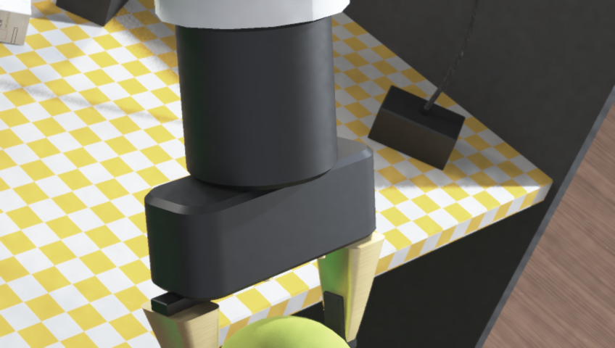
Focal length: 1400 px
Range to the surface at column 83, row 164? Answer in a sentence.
The depth is 128 centimeters.
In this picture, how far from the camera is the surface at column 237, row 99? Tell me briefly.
58 centimeters, roughly.
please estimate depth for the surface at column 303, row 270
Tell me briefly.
Roughly 126 centimeters from the viewpoint.
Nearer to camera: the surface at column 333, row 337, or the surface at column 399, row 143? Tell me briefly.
The surface at column 333, row 337, I think.
